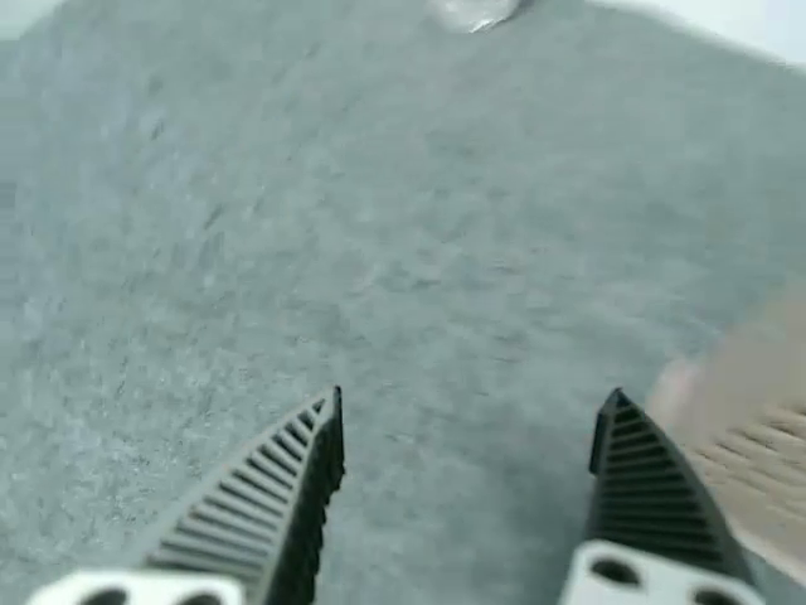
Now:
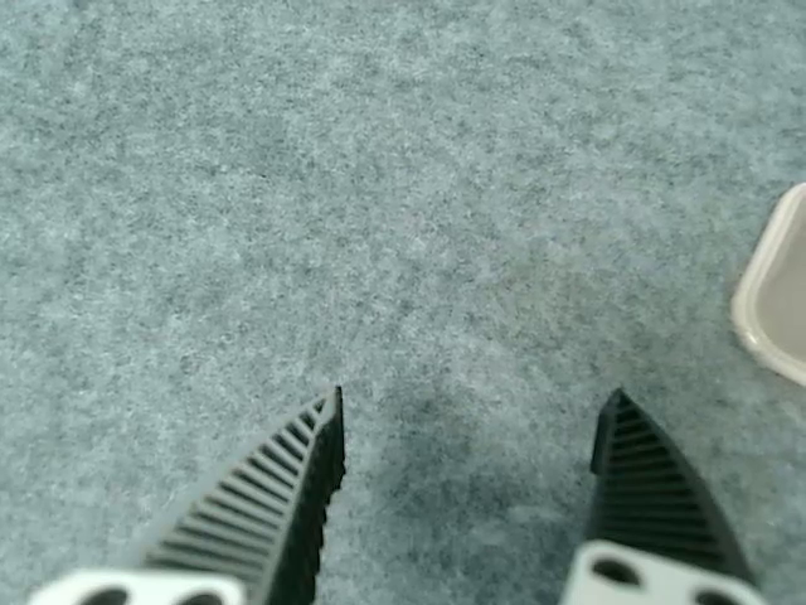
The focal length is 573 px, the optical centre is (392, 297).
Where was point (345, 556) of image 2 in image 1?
out of view
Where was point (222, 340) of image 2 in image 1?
hidden
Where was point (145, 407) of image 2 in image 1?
hidden
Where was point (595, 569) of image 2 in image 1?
on the gripper
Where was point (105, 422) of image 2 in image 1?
hidden
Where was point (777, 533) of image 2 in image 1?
out of view
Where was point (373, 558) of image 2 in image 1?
out of view
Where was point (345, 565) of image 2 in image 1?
out of view
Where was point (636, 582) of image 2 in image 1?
on the gripper
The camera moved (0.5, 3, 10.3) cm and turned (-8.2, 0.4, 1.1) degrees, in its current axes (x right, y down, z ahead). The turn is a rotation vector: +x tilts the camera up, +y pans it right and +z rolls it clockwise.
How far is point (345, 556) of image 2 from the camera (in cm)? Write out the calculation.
In image 1: out of view, so can't triangulate
Estimated depth ≈ 12.9 cm
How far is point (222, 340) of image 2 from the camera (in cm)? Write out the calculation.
In image 1: hidden, so can't triangulate
Estimated depth ≈ 14.3 cm
